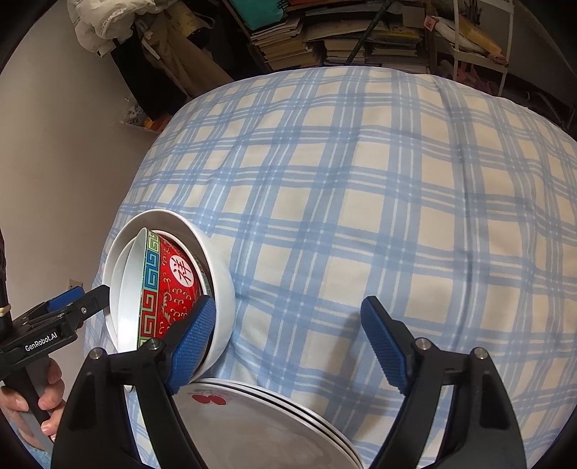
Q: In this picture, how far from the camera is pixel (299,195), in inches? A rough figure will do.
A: 7 inches
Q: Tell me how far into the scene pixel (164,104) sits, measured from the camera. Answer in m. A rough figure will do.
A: 0.70 meters
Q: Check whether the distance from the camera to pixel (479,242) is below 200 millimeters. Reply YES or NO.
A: YES
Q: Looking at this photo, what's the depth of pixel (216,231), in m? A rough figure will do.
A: 0.19 meters
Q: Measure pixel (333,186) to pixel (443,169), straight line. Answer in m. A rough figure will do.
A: 0.09 meters
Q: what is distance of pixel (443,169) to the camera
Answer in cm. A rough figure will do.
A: 14 centimeters
